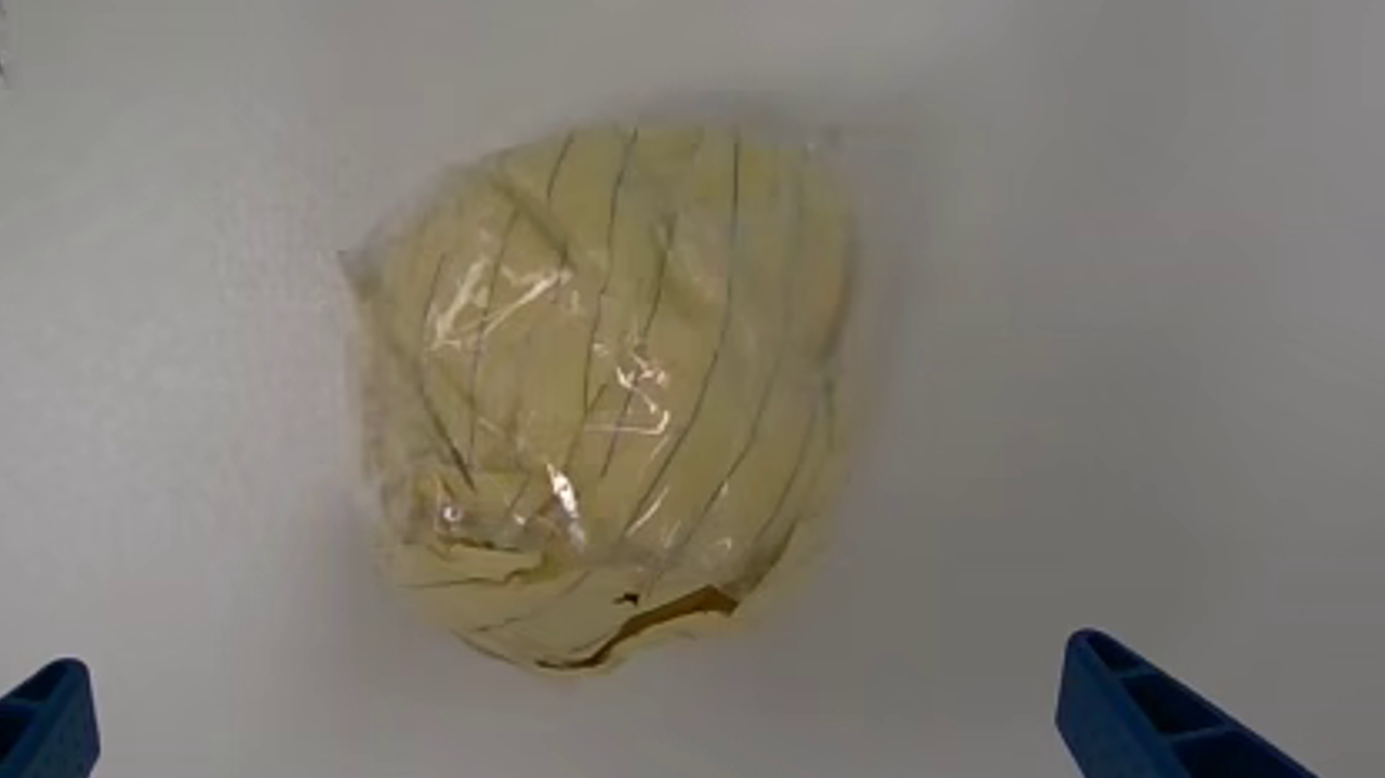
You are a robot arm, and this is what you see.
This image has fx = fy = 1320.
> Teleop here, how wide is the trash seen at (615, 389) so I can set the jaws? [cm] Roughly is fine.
5 centimetres
